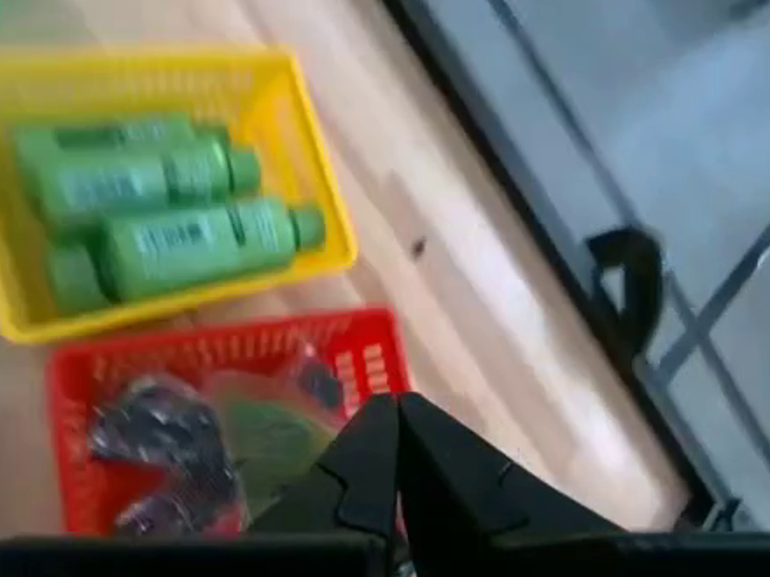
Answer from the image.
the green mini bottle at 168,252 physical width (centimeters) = 3.3
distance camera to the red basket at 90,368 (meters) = 0.234
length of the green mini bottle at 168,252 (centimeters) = 12.4
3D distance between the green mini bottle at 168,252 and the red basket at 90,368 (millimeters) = 58
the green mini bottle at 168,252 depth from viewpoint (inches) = 9.3
